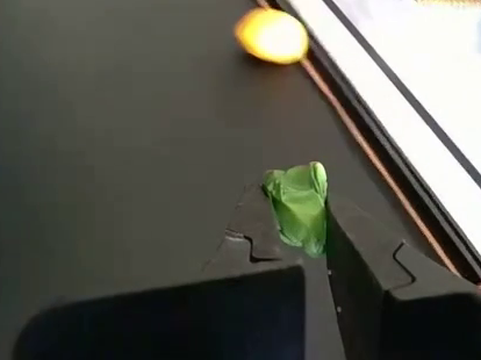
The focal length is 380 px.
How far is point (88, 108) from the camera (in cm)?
35.4
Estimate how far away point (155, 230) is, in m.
0.307
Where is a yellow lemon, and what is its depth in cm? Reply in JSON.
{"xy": [270, 33], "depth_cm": 43.0}
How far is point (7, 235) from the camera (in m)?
0.273
